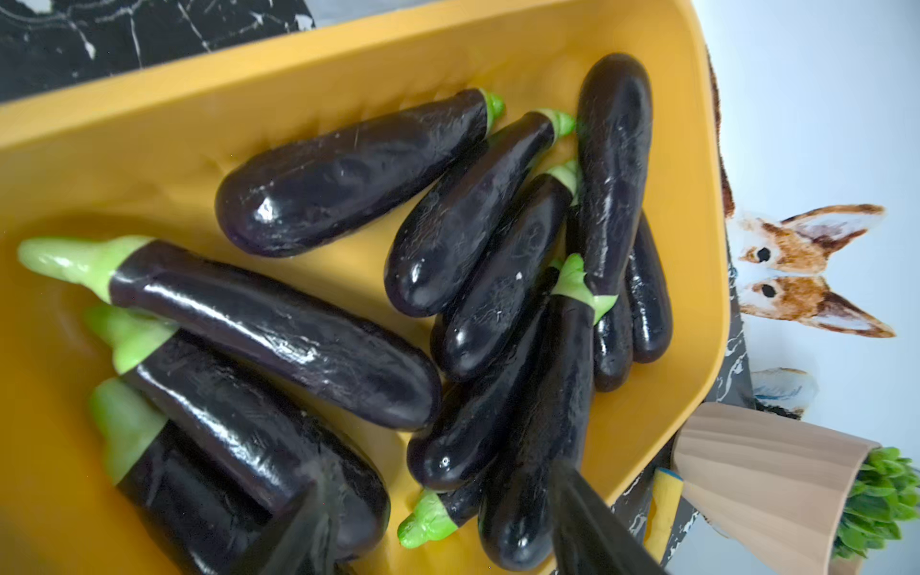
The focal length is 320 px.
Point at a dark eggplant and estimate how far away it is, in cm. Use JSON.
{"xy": [448, 226], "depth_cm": 15.2}
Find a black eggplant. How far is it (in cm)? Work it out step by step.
Pixel: (452, 450)
Opposite edges: (423, 486), (545, 323)
Span in pixels = sqrt((545 - 423)^2 + (486 - 323)^2) = 204 px
Actual span ≈ 10.0 cm
Distance from the camera = focal length * actual span / span in pixels = 320 * 10.0 / 204 = 15.7 cm
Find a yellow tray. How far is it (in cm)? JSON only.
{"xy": [120, 152], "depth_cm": 9.3}
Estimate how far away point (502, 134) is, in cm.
17.5
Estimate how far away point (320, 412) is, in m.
0.17
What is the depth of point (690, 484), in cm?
33.6
